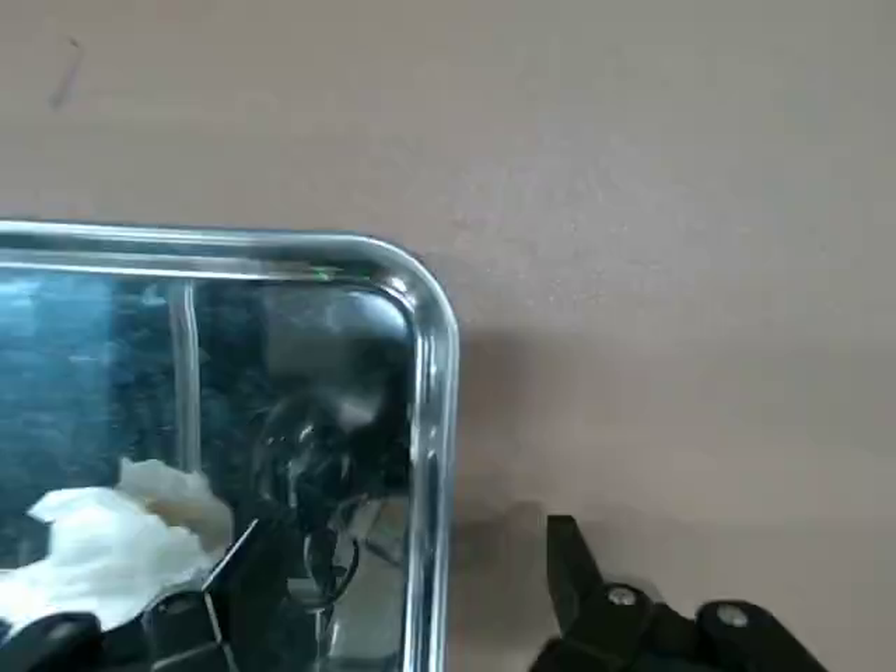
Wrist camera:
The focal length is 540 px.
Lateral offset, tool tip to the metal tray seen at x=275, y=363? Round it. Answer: left: 4 centimetres
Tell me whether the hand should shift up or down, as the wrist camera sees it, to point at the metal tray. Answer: up
